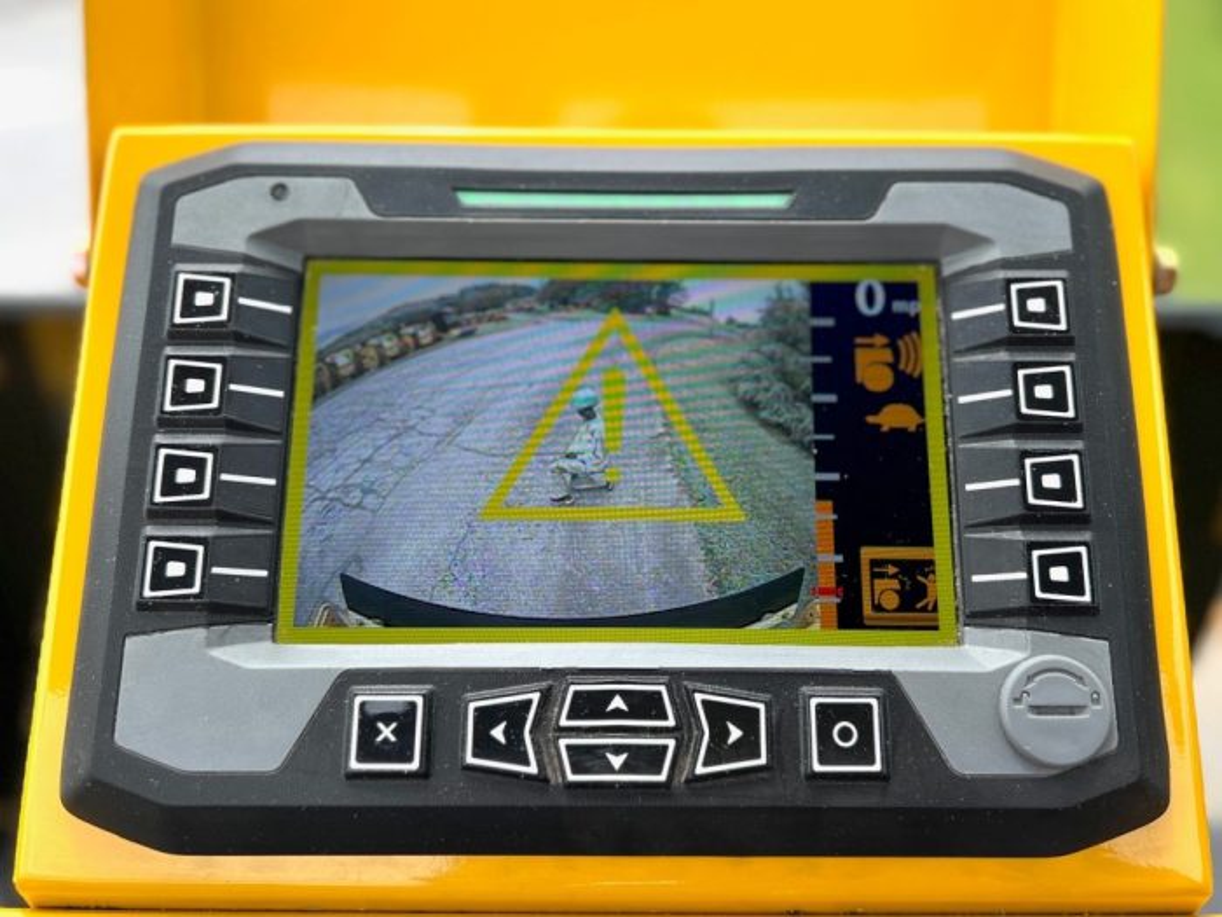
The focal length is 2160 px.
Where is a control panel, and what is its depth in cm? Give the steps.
Position in the image: (622, 510)
Opposite edges: (98, 510), (1137, 510)
Size in pixels = 1137 - 98 = 1039 px
True size ≈ 24.4 cm
Depth = focal length × true size / size in pixels = 2160 × 24.4 / 1039 = 50.7 cm
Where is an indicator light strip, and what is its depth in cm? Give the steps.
Position in the image: (622, 199)
Opposite edges: (454, 193), (789, 199)
Size in pixels = √((789 - 454)² + (199 - 193)²) = 335 px
True size ≈ 8.3 cm
Depth = focal length × true size / size in pixels = 2160 × 8.3 / 335 = 53.5 cm
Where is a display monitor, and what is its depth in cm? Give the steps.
Position in the image: (618, 455)
Opposite edges: (294, 455), (943, 455)
Size in pixels = 943 - 294 = 649 px
True size ≈ 15.5 cm
Depth = focal length × true size / size in pixels = 2160 × 15.5 / 649 = 51.6 cm
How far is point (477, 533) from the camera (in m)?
0.510
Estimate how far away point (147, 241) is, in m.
0.530
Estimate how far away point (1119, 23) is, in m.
0.570
